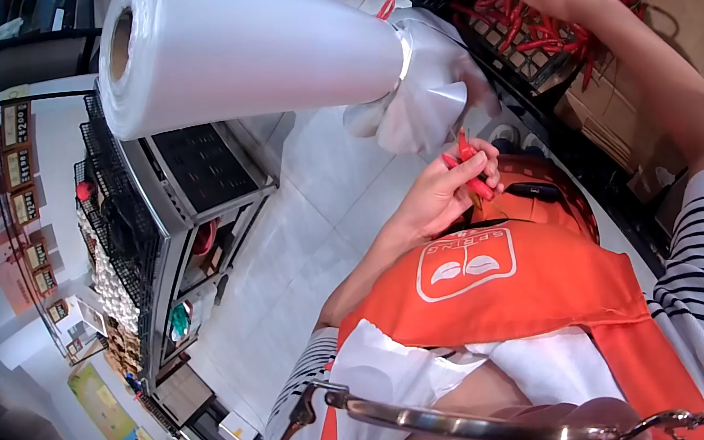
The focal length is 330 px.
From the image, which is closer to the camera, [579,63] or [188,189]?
[579,63]

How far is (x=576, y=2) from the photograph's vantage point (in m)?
0.225

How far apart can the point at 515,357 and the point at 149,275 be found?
5.350ft

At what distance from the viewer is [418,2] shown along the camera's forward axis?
1.135 ft

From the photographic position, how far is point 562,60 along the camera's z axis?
1.144 ft

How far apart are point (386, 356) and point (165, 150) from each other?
168.4 centimetres

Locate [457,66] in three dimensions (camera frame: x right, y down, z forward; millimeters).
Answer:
(132, -202, 378)

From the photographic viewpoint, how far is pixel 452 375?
6.98 inches

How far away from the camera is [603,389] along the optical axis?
0.425ft

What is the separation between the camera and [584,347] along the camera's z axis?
15.5 centimetres

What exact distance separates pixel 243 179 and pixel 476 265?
165.9 cm

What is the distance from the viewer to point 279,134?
172.3cm

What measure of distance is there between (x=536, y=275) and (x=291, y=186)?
1651 millimetres

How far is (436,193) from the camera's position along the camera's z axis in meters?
0.317

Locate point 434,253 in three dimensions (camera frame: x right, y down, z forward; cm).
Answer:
(7.6, 3.2, 29.4)

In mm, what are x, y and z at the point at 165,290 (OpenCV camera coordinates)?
(-1000, 370, 1482)

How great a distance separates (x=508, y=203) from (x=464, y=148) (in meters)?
0.129

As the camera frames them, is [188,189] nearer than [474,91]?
No

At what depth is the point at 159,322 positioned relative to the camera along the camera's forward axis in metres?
1.776

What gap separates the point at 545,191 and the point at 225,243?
2202 mm
